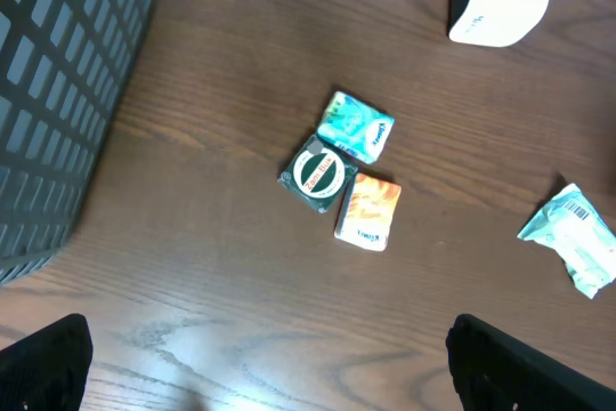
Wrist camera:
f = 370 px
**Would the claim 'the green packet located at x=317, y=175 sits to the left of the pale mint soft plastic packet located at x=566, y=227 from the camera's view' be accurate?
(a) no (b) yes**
(b)

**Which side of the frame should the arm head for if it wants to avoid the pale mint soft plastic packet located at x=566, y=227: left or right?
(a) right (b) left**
(b)

